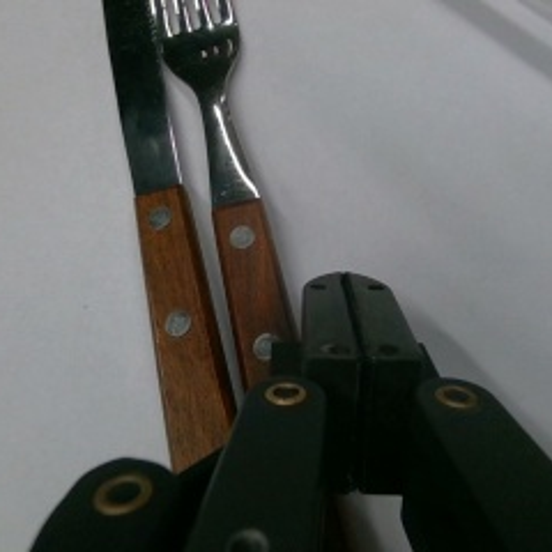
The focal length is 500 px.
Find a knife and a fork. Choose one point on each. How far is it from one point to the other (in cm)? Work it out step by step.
Knife: pixel (192, 366), depth: about 10.7 cm
Fork: pixel (198, 33), depth: about 14.7 cm
Offset across the image: about 9.2 cm
Depth offset = 14.7 - 10.7 = 4.0 cm
Straight-line distance = sqrt(offset across the image^2 + depth offset^2) = sqrt(9.2^2 + 4.0^2) = 10.0 cm
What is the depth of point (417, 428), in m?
0.07
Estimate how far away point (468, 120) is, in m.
0.13
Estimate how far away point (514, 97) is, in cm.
13.3
